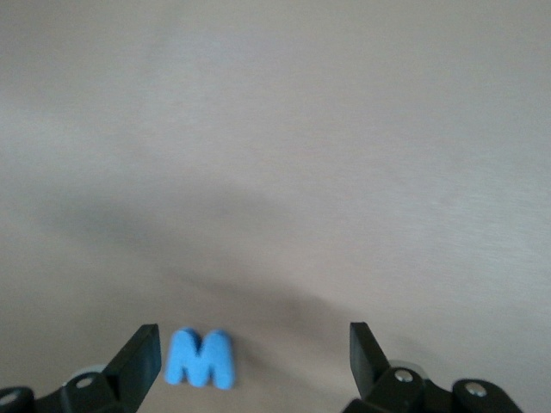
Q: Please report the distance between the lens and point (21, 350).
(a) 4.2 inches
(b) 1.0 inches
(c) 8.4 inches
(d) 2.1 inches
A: c
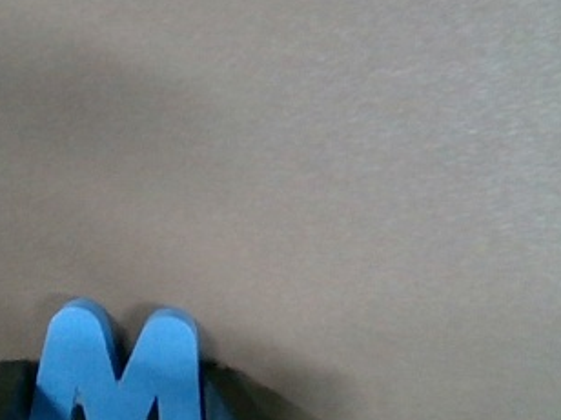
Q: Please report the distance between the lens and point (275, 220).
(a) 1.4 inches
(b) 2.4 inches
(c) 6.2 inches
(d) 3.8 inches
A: c
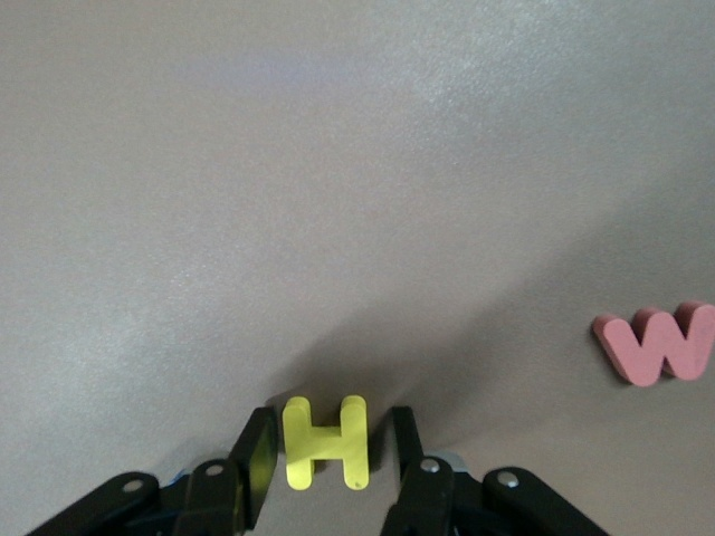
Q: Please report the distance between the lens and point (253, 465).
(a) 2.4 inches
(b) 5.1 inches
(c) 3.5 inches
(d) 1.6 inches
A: b
